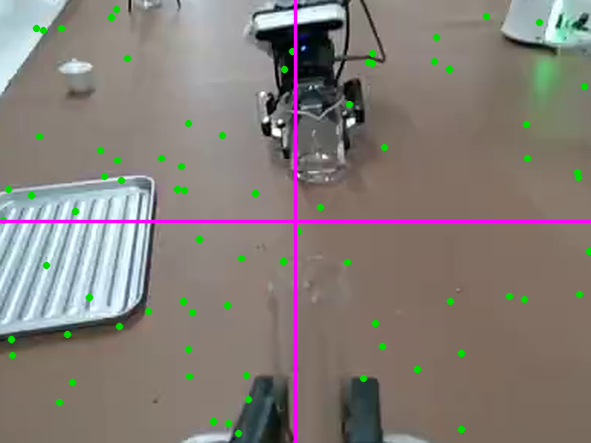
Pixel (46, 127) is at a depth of 92 cm.
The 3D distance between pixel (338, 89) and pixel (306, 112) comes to 6 cm.
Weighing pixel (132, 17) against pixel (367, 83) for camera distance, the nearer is pixel (367, 83).
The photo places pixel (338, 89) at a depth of 76 cm.
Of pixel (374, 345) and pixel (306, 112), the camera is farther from pixel (306, 112).
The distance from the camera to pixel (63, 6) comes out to 148 cm.
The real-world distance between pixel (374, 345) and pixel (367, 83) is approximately 59 cm.
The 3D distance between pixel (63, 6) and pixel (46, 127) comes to 71 cm.
